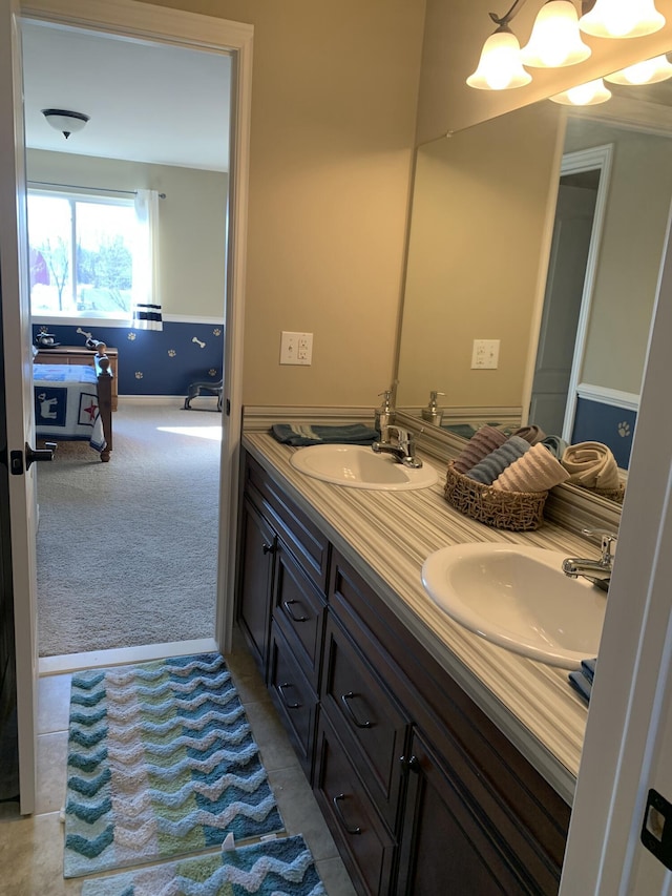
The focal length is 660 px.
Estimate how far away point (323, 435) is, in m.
2.320
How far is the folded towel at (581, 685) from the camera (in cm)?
89.9
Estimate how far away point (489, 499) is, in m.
1.577
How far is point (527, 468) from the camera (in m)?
1.589
